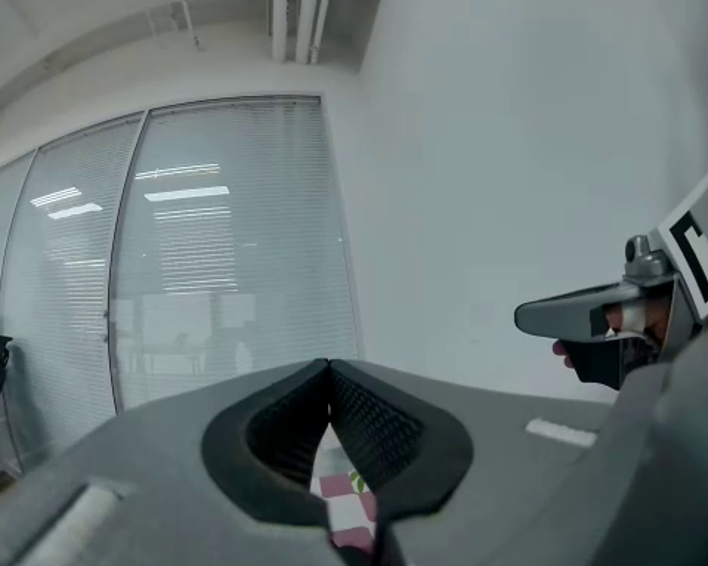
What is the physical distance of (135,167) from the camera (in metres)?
0.744

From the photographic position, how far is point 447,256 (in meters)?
0.768

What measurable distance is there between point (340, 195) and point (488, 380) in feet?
3.021

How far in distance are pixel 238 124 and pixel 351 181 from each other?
0.708 metres

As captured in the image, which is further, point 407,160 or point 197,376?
point 407,160

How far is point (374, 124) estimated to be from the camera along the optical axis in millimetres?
1110

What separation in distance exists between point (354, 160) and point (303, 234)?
479 millimetres

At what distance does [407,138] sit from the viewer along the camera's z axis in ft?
2.850

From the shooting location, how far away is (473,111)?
51.8 cm

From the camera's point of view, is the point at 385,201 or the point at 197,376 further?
the point at 385,201

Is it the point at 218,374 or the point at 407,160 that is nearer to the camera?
the point at 218,374

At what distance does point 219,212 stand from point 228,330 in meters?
0.517

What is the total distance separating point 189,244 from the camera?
2.606 feet

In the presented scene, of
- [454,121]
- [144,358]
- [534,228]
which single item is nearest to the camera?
[534,228]

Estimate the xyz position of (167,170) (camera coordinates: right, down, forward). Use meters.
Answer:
(-0.917, -0.541, 0.796)

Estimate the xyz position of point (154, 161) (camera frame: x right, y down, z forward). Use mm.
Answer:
(-1020, -604, 779)

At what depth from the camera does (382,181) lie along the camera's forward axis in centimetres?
105.2

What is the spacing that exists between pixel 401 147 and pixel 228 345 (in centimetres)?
114.6

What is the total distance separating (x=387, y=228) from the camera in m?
1.010

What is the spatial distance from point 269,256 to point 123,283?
0.688 meters

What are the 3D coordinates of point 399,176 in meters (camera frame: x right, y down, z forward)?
(0.226, -0.499, 0.982)

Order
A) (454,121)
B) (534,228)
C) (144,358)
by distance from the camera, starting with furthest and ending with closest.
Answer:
(144,358), (454,121), (534,228)

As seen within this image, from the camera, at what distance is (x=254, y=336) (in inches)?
32.28
